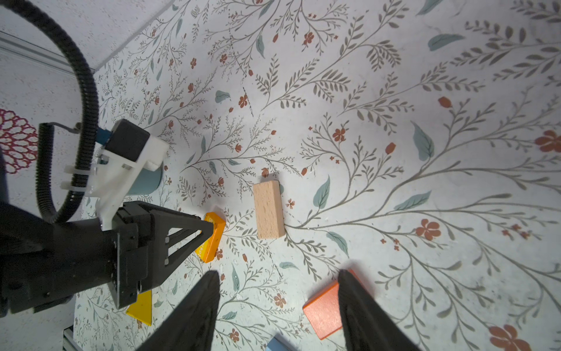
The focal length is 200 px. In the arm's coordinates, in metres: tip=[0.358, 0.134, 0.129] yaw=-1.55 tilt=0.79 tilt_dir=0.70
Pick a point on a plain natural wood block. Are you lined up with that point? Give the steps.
Plain natural wood block: at (269, 218)
Where the gripper would land if lowered vertically: (340, 239)
Gap right in the image ≈ -0.073 m
Gap up in the image ≈ 0.017 m
Image right, in the arm's axes = (cos(yaw), sin(yaw)) = (cos(-1.55), sin(-1.55)) = (0.021, -1.000)
Image up, in the arm's axes = (-sin(yaw), cos(yaw)) = (1.000, 0.021)
Move = gap right * image right + gap up * image up = -0.073 * (0.021, -1.000) + 0.017 * (1.000, 0.021) = (0.015, 0.073) m
Goal = tip + move = (0.358, 0.134) + (0.015, 0.073) = (0.373, 0.207) m
Length of the move = sqrt(0.015^2 + 0.073^2) = 0.075 m
Lined up (within 0.02 m)? 0.075 >= 0.02, so no
